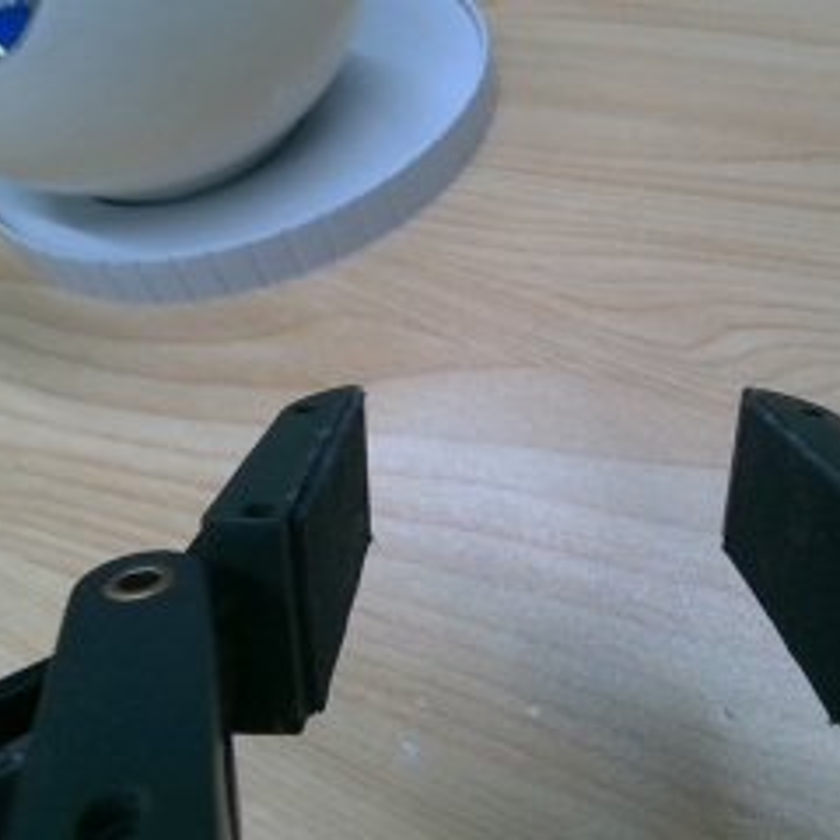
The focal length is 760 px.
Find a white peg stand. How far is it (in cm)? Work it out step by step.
Position in the image: (379, 148)
Opposite edges: (40, 270), (487, 69)
Size in pixels = √((487 - 40)² + (270 - 69)²) = 490 px
Physical size ≈ 14.1 cm
Depth = focal length · physical size / size in pixels = 760 · 14.1 / 490 = 21.9 cm
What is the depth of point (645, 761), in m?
0.127
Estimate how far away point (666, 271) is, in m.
0.191
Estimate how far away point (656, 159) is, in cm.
21.6
